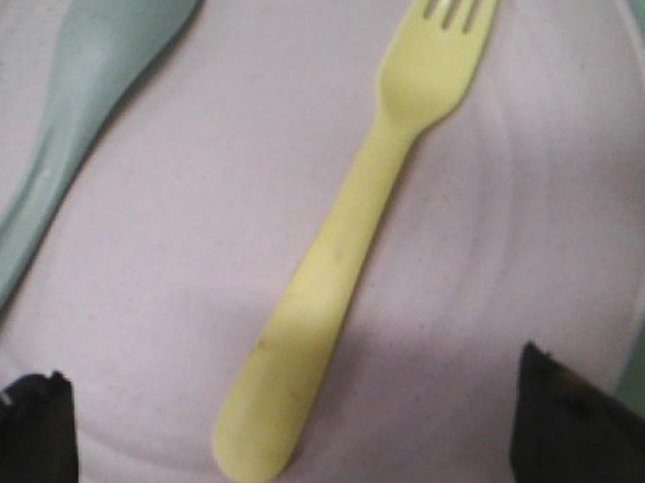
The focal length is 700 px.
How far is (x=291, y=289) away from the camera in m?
0.197

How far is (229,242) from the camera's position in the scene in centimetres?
20.7

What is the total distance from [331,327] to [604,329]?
68 millimetres

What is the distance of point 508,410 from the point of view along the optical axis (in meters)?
0.178

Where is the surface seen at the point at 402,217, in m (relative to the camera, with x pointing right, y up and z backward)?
(0.023, 0.007, -0.204)

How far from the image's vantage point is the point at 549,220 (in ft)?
0.650

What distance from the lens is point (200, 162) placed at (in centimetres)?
21.2

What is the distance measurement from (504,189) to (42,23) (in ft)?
0.509

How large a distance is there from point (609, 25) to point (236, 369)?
13.7cm

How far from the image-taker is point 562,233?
195 millimetres

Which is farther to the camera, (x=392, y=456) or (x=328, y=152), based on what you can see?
(x=328, y=152)

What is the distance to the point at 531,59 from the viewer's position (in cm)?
20.6

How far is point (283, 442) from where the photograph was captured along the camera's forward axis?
187mm

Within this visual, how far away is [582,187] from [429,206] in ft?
0.132

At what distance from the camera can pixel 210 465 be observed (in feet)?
0.647

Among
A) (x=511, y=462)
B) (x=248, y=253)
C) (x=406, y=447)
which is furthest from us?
(x=248, y=253)

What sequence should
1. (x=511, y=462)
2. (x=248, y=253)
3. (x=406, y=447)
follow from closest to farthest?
1. (x=511, y=462)
2. (x=406, y=447)
3. (x=248, y=253)

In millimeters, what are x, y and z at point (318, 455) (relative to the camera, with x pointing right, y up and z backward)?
(-1, -57, -191)

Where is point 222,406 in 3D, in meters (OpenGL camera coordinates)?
(-0.028, -0.046, -0.195)

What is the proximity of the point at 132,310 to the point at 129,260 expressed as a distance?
0.015 meters

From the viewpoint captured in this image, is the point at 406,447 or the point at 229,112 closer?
the point at 406,447

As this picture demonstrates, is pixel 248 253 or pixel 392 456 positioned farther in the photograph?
pixel 248 253

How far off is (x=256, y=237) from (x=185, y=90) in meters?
0.053
